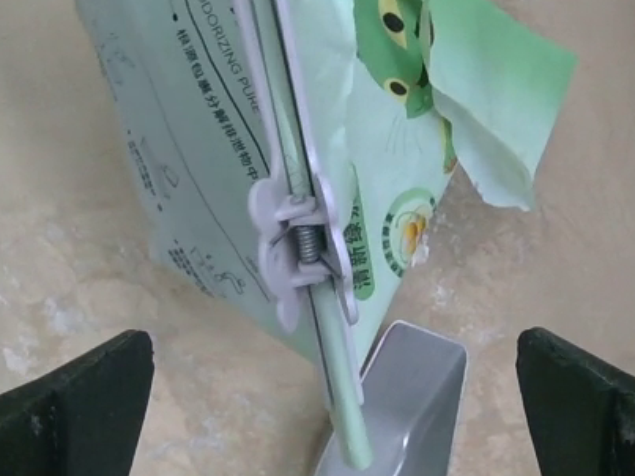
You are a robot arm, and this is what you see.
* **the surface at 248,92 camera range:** 0.199 m
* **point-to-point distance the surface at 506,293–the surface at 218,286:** 0.219 m
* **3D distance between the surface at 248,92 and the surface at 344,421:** 0.112 m
